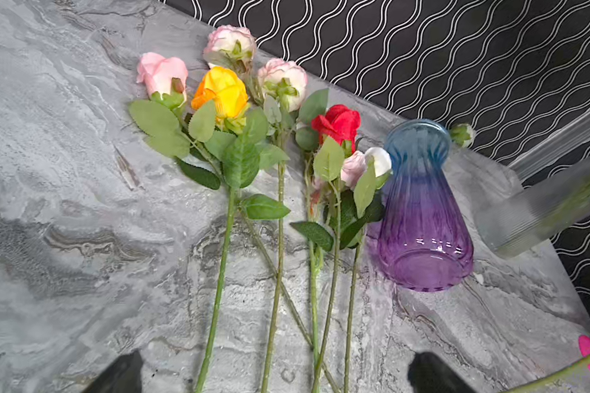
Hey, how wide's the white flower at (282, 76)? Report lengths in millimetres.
69 millimetres
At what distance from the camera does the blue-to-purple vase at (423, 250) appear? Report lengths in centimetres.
37.1 centimetres
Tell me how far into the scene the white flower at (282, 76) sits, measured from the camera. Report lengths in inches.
18.5 inches
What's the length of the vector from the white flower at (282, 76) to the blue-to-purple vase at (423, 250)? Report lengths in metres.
0.279 metres
